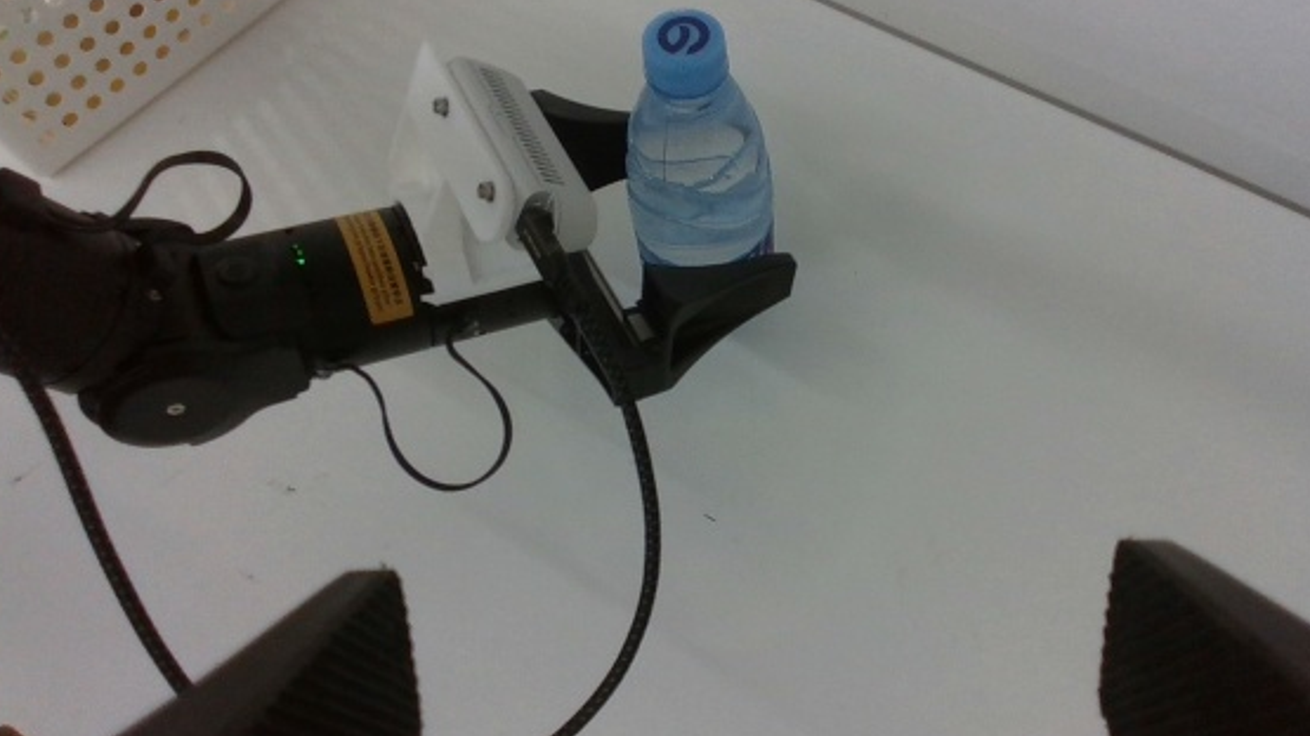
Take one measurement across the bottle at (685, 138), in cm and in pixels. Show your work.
Real span ≈ 5.7 cm
Endpoints: (628, 144), (762, 132)
Apparent span = sqrt((762 - 628)^2 + (144 - 132)^2) = 135 px
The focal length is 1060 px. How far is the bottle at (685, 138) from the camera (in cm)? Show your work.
Distance = focal length * real span / apparent span = 1060 * 5.7 / 135 = 44.8 cm
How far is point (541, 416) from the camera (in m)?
0.501
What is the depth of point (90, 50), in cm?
57.7
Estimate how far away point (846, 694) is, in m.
0.440
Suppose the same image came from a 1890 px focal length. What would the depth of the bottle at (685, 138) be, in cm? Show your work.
Distance = focal length * real span / apparent span = 1890 * 5.7 / 135 = 79.8 cm
